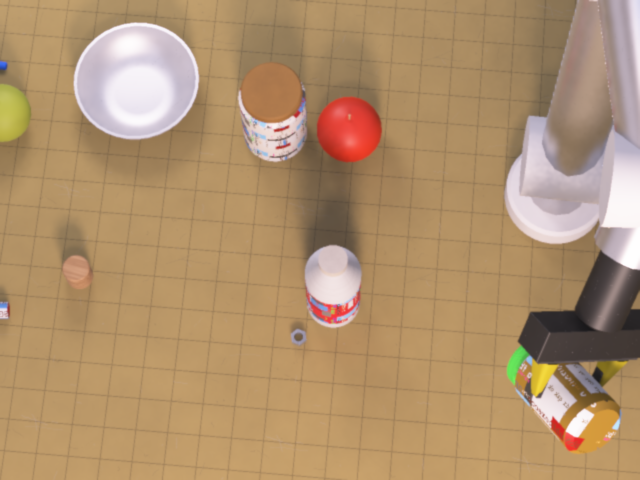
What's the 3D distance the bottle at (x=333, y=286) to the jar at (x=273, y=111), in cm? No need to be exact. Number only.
21
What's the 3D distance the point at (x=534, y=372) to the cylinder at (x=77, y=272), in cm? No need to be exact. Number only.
57
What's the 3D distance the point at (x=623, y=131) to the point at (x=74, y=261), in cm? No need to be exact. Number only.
68
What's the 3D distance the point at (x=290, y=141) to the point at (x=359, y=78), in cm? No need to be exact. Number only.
14
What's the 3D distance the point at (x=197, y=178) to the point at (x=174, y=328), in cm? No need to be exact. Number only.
18
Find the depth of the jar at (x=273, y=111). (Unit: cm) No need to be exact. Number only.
183
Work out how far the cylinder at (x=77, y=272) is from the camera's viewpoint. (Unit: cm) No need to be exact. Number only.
188
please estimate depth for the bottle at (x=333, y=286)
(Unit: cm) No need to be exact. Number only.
177
